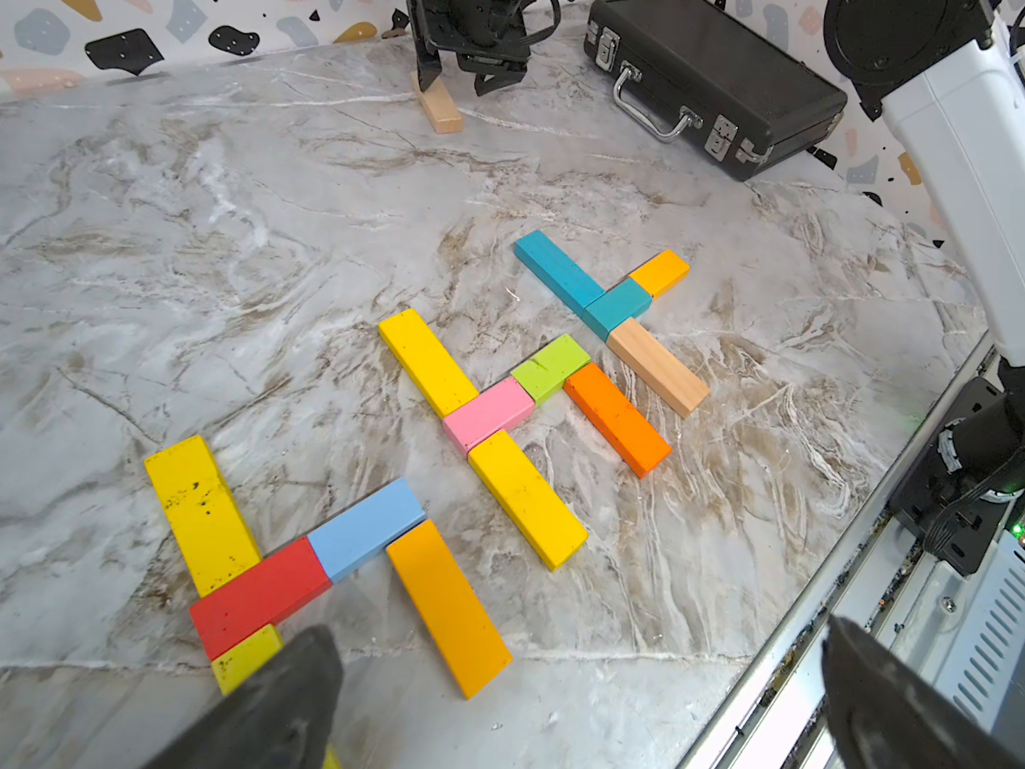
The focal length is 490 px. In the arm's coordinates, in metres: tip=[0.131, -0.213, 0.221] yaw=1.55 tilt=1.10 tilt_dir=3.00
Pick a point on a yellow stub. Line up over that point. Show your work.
Yellow stub: pixel (502, 466)
Where the gripper would land: (492, 706)
Error right in the picture: about -0.008 m (measured in the arm's xy plane; from this camera angle, the point appears right of the landing spot)
Error up in the picture: about 0.124 m
Picture right, in the arm's axes = (cos(yaw), sin(yaw)) = (cos(1.55), sin(1.55)) = (0.021, 1.000)
Picture up, in the arm's axes = (-sin(yaw), cos(yaw)) = (-1.000, 0.021)
Move = error right * picture right + error up * picture up = -0.008 * (0.021, 1.000) + 0.124 * (-1.000, 0.021) = (-0.124, -0.005) m
Goal = tip + move = (0.131, -0.213) + (-0.124, -0.005) = (0.007, -0.218) m
Length of the move = sqrt((-0.124)^2 + (-0.005)^2) = 0.124 m
Lined up to begin with (within 0.02 m)? 0.124 >= 0.02, so no
